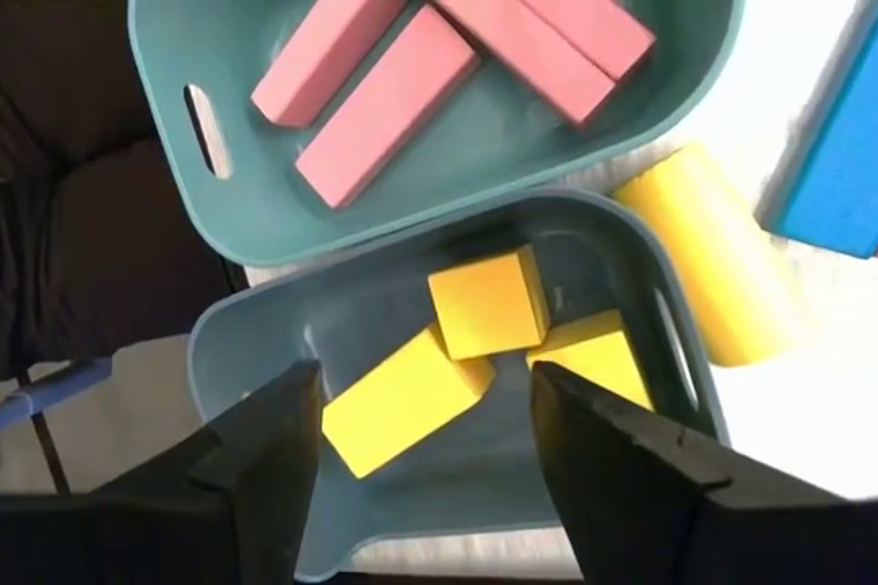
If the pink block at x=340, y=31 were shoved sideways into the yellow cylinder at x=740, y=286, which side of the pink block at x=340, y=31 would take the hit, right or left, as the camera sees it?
right
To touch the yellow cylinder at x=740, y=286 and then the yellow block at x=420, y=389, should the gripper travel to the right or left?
left
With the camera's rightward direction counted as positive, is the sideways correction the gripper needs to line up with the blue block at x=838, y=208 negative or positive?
positive
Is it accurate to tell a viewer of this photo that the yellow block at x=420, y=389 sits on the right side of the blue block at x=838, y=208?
no
